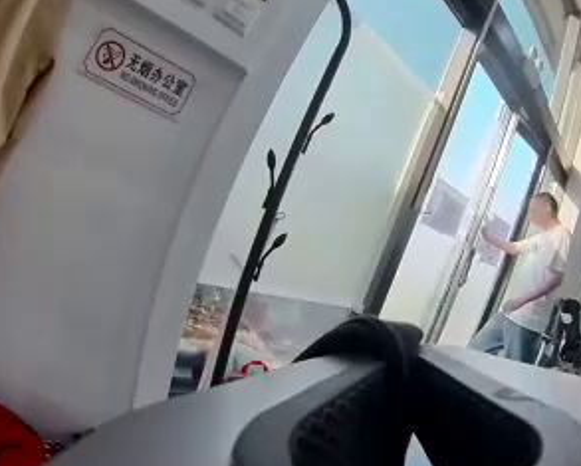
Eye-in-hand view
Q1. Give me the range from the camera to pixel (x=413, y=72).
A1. about 4.4 feet

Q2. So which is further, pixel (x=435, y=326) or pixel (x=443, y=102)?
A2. pixel (x=435, y=326)

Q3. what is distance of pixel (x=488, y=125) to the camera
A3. about 5.5 feet

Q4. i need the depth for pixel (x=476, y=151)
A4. about 5.6 feet

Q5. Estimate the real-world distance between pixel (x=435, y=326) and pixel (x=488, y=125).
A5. about 5.0 feet

